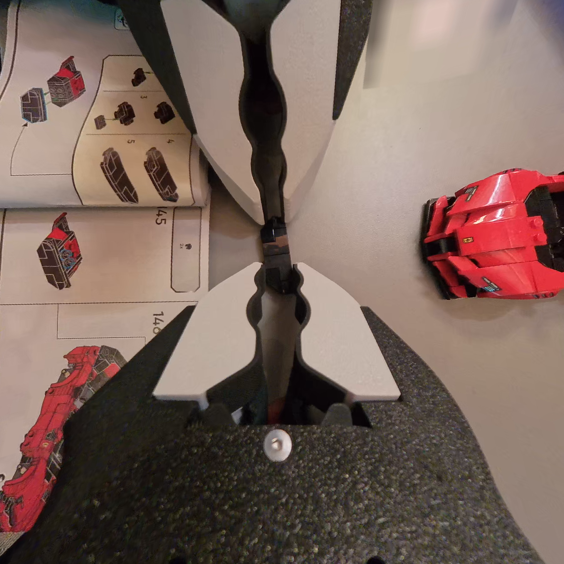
- range to the held assembly located at 276,244: 14.4 cm
- range to the point at 478,171: 15.6 cm
- the held assembly located at 276,244 / the point at 166,164 distance: 7.3 cm
